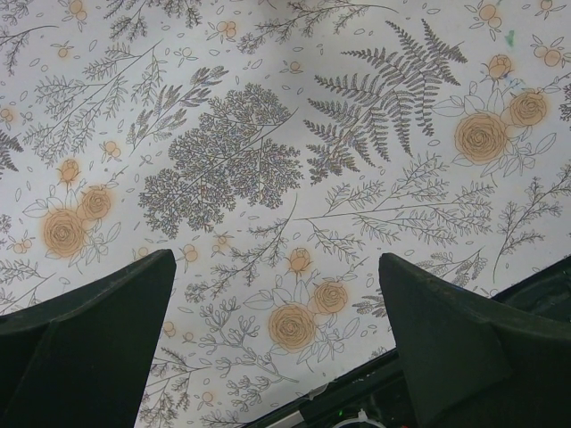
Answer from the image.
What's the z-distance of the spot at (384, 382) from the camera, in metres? Estimated at 0.284 m.
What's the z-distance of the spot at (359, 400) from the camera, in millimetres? 286 mm.
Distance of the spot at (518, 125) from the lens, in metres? It's roughly 0.271 m from the lens.
